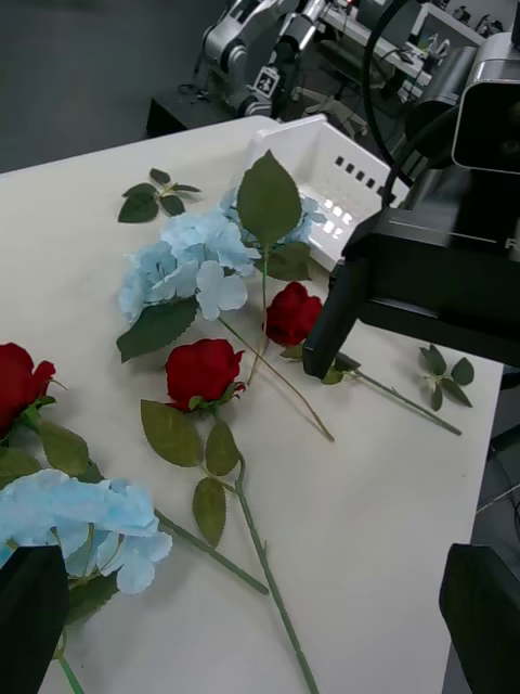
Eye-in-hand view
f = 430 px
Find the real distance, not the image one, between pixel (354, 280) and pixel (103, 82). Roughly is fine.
Best guess: 307 cm.
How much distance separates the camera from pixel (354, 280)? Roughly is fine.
It's 19 cm away.
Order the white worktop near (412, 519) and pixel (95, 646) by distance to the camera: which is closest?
pixel (95, 646)
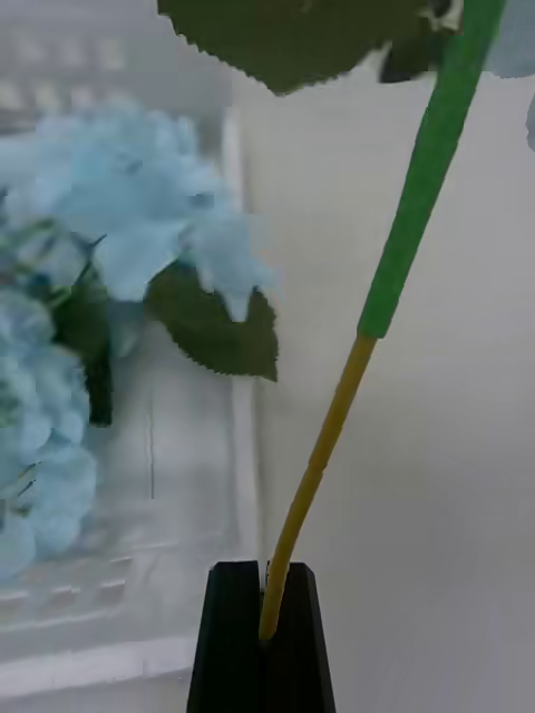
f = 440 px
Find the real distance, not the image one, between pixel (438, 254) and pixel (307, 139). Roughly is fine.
Best guess: 15 cm.
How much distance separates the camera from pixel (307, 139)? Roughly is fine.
It's 38 cm away.
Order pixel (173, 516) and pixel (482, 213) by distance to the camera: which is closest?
pixel (173, 516)
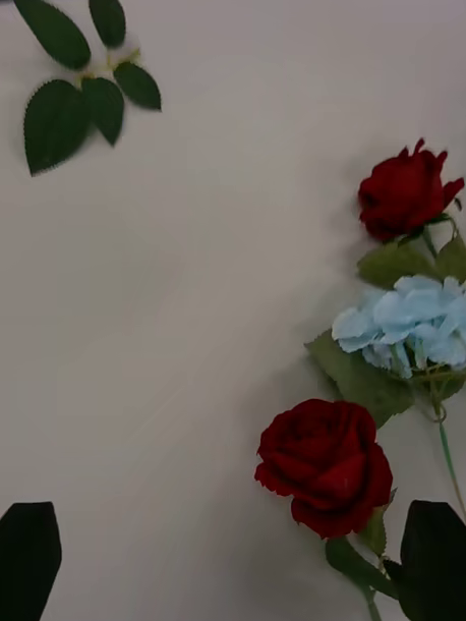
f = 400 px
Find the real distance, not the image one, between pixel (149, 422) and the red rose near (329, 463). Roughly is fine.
Best guess: 12 cm.
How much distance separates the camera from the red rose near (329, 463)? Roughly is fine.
It's 24 cm away.
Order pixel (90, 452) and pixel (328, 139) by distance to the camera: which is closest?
pixel (90, 452)
